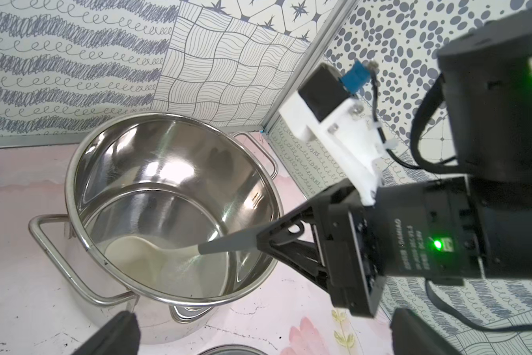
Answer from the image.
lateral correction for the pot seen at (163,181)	7 inches to the left
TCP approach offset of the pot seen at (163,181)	14 inches
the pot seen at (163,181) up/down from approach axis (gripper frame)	6 inches down
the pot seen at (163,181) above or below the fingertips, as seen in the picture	above
